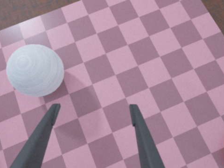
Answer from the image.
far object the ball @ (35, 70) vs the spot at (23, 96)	The spot at (23, 96).
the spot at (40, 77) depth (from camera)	14.9 centimeters.
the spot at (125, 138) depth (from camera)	19.7 centimeters.
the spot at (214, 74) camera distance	22.1 centimeters.
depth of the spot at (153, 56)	22.2 centimeters.
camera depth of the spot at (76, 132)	19.5 centimeters.
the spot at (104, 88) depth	20.9 centimeters.
